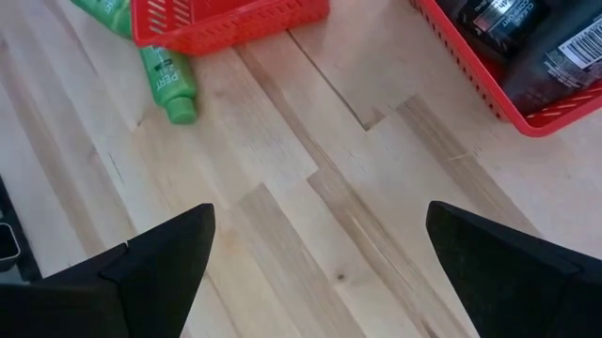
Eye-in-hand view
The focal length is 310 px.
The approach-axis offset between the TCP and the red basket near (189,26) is 13.6 centimetres.
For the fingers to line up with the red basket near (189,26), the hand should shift 8.7 centimetres left.
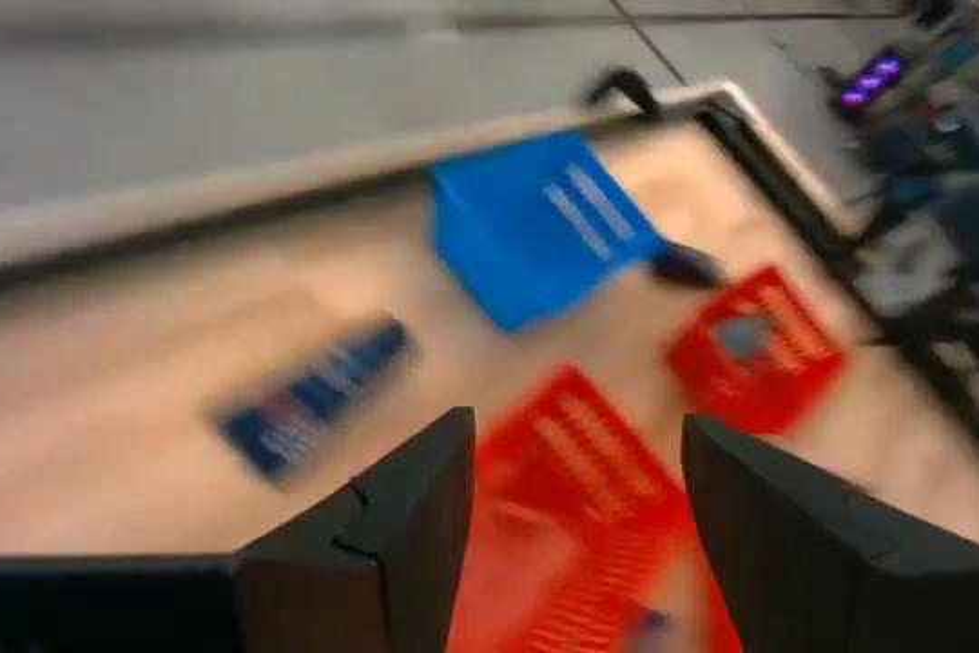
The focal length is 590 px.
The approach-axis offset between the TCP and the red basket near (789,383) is 34.7 centimetres.
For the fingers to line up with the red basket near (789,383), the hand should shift 20.7 centimetres right.
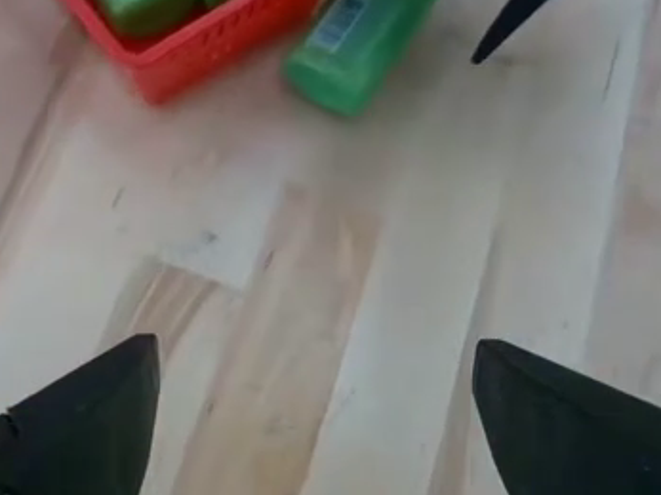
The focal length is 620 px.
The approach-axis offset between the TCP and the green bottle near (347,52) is 16.2 centimetres.
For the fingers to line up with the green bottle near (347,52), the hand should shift 2.3 centimetres right.
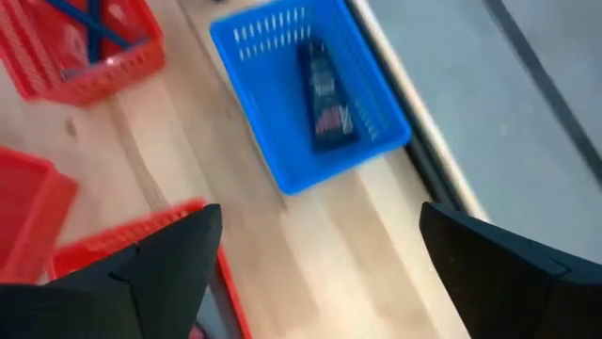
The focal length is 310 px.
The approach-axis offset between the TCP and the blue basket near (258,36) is 19.8 centimetres.
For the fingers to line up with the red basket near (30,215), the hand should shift 20.0 centimetres left.
